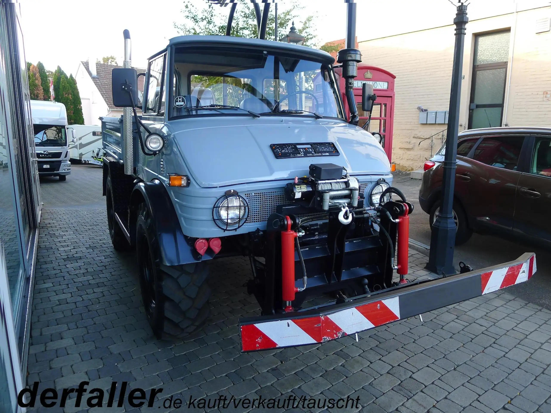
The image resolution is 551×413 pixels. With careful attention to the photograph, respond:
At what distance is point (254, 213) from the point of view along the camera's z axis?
3227 mm

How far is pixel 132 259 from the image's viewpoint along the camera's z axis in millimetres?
5965

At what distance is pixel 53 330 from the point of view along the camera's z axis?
3.99 m

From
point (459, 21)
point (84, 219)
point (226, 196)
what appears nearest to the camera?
point (226, 196)

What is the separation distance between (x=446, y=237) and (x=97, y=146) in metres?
21.4

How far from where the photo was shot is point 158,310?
11.3 feet

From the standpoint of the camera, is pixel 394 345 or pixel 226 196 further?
pixel 394 345

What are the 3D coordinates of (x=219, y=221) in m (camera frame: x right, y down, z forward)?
(-0.41, 0.11, 3.10)

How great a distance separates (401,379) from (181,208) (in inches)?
84.7

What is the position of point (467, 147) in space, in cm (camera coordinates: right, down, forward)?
(289, -88, 634)

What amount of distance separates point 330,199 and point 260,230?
589 mm

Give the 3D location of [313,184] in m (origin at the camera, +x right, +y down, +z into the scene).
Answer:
(0.28, -0.17, 3.16)

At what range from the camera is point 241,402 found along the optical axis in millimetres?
3016

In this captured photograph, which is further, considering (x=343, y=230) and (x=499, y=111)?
(x=499, y=111)

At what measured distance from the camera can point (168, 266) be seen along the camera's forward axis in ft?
10.9

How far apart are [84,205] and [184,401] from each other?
8.50 metres

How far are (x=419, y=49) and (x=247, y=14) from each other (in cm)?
547

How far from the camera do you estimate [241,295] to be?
4820 millimetres

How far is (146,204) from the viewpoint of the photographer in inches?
143

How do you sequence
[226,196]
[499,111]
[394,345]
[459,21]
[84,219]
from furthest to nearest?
[499,111], [84,219], [459,21], [394,345], [226,196]

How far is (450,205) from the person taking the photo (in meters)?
5.31

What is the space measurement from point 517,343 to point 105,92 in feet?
120

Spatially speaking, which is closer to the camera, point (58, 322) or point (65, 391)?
point (65, 391)
